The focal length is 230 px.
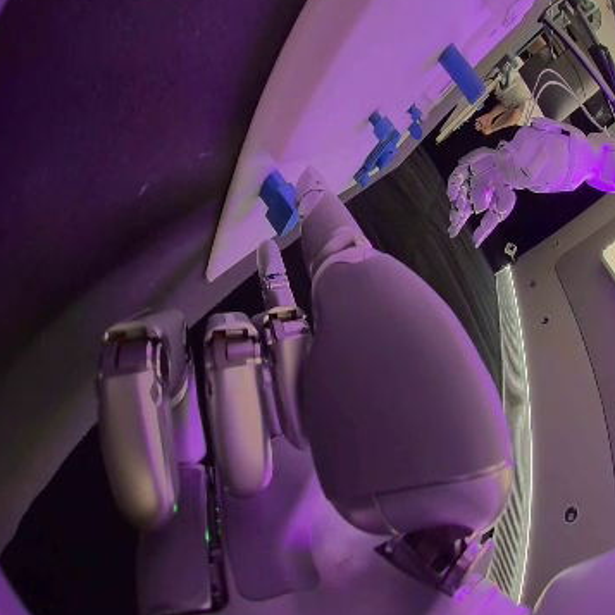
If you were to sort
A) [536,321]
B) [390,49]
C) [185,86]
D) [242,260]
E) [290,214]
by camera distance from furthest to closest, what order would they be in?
[536,321] > [242,260] > [290,214] > [390,49] > [185,86]

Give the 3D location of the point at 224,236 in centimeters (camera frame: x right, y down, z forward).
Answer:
(-5.3, -3.5, 14.0)

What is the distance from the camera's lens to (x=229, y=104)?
0.07 metres

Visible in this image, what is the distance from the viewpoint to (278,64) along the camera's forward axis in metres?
0.06

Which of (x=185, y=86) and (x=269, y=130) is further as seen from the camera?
(x=269, y=130)

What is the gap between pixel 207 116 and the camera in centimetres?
6.3

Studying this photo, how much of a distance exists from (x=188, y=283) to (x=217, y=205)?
0.209 ft

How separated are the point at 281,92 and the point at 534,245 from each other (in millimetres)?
3434

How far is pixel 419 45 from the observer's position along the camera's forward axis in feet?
0.25

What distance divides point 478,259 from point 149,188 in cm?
281.0

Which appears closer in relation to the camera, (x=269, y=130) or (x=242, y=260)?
(x=269, y=130)

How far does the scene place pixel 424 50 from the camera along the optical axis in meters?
0.08

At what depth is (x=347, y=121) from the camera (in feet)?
0.35

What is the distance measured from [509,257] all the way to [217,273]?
3340mm

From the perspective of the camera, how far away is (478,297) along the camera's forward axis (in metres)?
1.73

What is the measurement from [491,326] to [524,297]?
0.58 meters

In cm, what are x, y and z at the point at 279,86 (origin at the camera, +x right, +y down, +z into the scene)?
(-1.1, -6.2, 6.8)

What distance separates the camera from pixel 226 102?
64 mm

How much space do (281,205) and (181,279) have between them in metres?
0.08

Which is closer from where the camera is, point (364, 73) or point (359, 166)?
point (364, 73)

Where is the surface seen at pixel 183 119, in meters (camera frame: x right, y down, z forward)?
(-0.039, -0.045, 0.057)

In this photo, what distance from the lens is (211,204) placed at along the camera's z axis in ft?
0.35

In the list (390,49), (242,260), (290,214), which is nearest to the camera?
(390,49)
